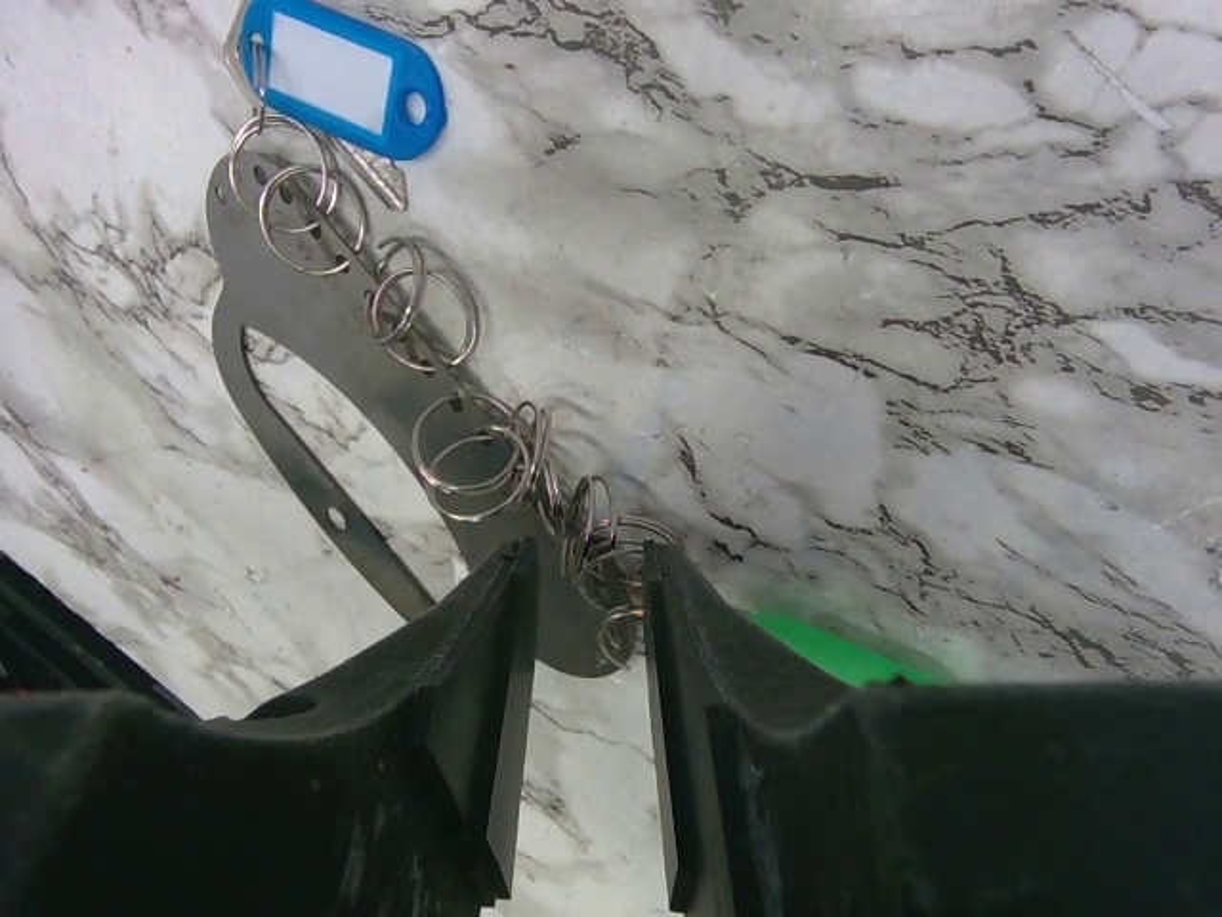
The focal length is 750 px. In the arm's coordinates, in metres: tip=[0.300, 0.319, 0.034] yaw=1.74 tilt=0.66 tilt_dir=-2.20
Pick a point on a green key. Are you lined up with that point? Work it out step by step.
Green key: at (835, 652)
Spot straight below the gripper: (628, 524)
Error right in the image ≈ 0.047 m
Error up in the image ≈ -0.014 m
Image right, in the arm's axes = (cos(yaw), sin(yaw)) = (cos(1.74), sin(1.74)) = (-0.168, 0.986)
Image up, in the arm's axes = (-sin(yaw), cos(yaw)) = (-0.986, -0.168)
Move = error right × image right + error up × image up = 0.047 × (-0.168, 0.986) + (-0.014) × (-0.986, -0.168) = (0.006, 0.049) m
Goal = tip + move = (0.300, 0.319) + (0.006, 0.049) = (0.306, 0.368) m
Length of the move = √(0.006² + 0.049²) = 0.049 m
Lined up (within 0.02 m)? 0.049 ≥ 0.02, so no
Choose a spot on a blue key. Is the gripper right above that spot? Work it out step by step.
Blue key: at (344, 77)
Spot straight below the gripper: (628, 524)
Error right in the image ≈ -0.059 m
Error up in the image ≈ 0.090 m
Image right, in the arm's axes = (cos(yaw), sin(yaw)) = (cos(1.74), sin(1.74)) = (-0.168, 0.986)
Image up, in the arm's axes = (-sin(yaw), cos(yaw)) = (-0.986, -0.168)
Move = error right × image right + error up × image up = -0.059 × (-0.168, 0.986) + 0.090 × (-0.986, -0.168) = (-0.079, -0.073) m
Goal = tip + move = (0.300, 0.319) + (-0.079, -0.073) = (0.221, 0.246) m
Length of the move = √((-0.079)² + (-0.073)²) = 0.108 m
Lined up (within 0.02 m)? 0.108 ≥ 0.02, so no
